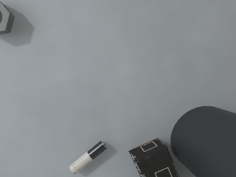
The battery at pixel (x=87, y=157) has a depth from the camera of 19.4 cm.
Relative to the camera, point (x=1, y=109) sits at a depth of 18.1 cm.
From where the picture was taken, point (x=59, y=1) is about 18.2 cm away.
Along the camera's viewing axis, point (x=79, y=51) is 19.1 cm out.
